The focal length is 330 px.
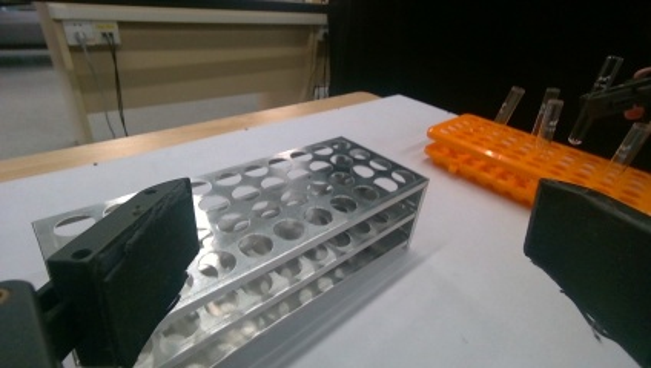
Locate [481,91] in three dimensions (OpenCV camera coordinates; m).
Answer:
(0.567, -0.338, 1.204)

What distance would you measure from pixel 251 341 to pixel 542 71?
1196mm

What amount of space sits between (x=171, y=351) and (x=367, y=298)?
0.471 feet

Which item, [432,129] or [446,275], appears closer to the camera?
[446,275]

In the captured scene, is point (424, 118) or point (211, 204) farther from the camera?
point (424, 118)

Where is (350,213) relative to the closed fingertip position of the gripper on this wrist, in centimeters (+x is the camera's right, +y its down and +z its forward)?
(0.7, 1.8, 10.8)

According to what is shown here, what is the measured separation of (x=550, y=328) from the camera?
247 millimetres

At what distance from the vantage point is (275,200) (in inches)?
8.78

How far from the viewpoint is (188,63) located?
1.517 metres

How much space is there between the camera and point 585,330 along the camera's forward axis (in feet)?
0.817

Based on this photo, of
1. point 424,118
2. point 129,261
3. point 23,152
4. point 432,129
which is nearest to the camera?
point 129,261

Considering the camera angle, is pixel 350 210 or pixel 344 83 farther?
pixel 344 83

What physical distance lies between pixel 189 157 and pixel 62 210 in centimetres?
14.5

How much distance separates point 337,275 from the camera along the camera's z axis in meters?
0.243

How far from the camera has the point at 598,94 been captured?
41.6cm

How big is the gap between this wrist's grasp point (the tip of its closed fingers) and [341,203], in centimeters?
11.7

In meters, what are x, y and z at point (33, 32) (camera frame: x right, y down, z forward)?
(-2.360, -1.223, 2.676)

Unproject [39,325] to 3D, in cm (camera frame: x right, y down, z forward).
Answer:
(-4.1, 2.0, 4.7)

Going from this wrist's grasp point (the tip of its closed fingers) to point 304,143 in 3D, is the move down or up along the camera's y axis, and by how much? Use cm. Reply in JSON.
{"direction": "up", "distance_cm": 6.1}

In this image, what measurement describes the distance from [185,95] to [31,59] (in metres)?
2.429

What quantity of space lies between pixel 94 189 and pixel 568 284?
39.1cm

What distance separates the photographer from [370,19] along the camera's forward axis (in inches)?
56.54

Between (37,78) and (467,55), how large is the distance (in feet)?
10.536

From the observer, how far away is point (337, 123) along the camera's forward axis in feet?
1.840

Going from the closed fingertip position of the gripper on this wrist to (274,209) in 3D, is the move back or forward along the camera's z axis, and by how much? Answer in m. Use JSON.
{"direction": "forward", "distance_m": 0.102}

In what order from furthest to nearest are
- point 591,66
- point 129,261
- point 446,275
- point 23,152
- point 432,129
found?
point 23,152 > point 591,66 > point 432,129 > point 446,275 > point 129,261

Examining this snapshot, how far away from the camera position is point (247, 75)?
5.687ft
